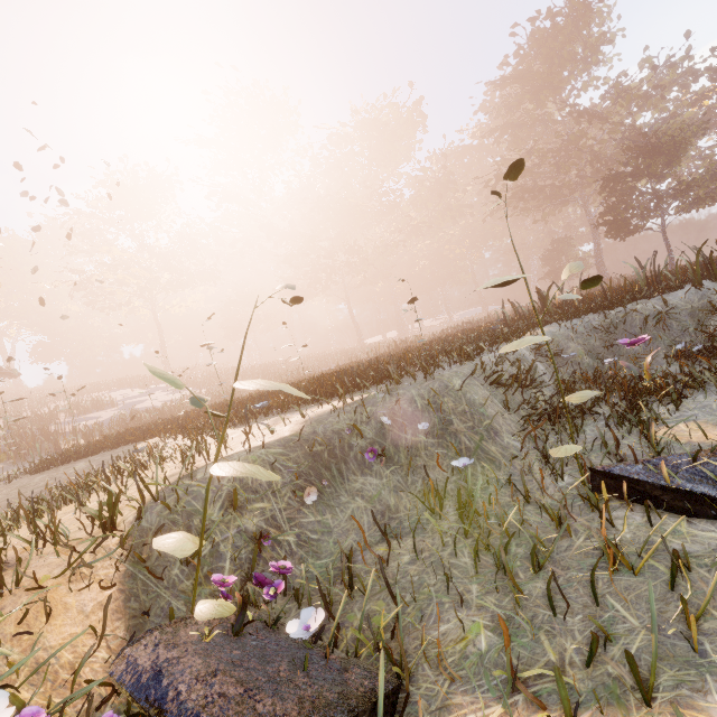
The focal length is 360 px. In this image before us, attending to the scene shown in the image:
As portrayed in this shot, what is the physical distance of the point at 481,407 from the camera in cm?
425

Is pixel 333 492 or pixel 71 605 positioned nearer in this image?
pixel 71 605

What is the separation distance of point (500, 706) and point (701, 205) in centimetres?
3155

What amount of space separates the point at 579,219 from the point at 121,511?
6766 centimetres

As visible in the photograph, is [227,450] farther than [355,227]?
No

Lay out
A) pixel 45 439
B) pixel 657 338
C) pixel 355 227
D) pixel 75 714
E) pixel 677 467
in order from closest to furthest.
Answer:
1. pixel 75 714
2. pixel 677 467
3. pixel 657 338
4. pixel 45 439
5. pixel 355 227

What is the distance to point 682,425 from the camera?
12.4 ft

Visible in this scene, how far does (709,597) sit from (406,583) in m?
1.65

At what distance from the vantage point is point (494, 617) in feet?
6.70

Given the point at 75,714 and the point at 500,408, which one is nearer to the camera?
the point at 75,714

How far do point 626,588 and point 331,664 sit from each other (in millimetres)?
1651

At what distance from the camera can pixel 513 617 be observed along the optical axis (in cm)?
201

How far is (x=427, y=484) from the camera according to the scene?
3650 mm

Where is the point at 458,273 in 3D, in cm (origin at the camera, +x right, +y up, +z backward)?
(2124, 1792, -7594)

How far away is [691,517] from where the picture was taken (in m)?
2.38

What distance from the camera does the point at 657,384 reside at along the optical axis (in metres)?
4.91

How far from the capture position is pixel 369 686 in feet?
5.38

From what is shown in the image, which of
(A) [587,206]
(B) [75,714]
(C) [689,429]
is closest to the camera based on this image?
(B) [75,714]

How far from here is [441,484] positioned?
12.5 feet

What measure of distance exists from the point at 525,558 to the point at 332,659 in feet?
4.70

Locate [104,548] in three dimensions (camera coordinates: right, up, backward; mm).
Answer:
(-1880, -1407, -2656)

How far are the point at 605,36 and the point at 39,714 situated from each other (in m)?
48.2

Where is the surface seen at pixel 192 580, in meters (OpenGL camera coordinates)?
(-1.27, -1.70, -2.74)
